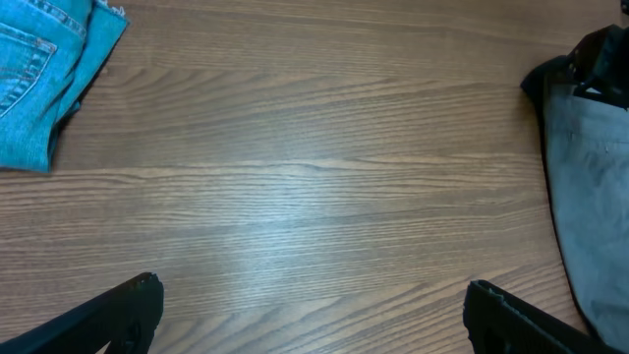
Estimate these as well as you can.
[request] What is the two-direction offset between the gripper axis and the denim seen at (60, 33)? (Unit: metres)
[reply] You'd move 0.256 m to the left and 0.062 m up.
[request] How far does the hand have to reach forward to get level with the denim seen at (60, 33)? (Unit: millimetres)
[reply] About 277 mm along the axis.
